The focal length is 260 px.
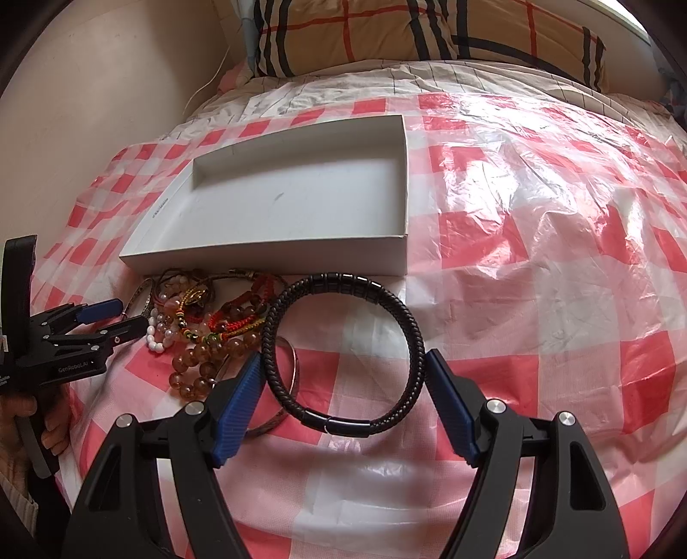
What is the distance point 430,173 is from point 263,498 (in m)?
0.265

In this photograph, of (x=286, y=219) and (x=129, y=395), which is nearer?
(x=129, y=395)

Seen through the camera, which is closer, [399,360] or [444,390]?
[444,390]

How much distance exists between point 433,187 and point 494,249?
0.082 meters

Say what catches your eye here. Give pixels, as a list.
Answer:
- black braided bracelet (343, 348)
- plaid pillow (421, 30)

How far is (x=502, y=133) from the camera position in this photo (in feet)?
0.765

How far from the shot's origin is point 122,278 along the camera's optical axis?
227 millimetres

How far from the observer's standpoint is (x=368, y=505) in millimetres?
87

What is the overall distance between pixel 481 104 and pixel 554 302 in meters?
0.369

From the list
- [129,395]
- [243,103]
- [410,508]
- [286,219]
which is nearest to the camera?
[410,508]

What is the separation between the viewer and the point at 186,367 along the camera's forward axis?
5.69 inches

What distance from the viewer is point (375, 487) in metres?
0.093

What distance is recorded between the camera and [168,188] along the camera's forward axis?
0.881ft

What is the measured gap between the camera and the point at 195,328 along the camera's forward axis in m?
0.166

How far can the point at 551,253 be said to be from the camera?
0.131 meters

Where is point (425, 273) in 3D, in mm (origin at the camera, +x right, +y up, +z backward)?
(50, 9, -158)

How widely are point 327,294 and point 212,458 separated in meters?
0.122

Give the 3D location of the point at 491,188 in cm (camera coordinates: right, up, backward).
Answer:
(12.0, 8.2, -18.2)
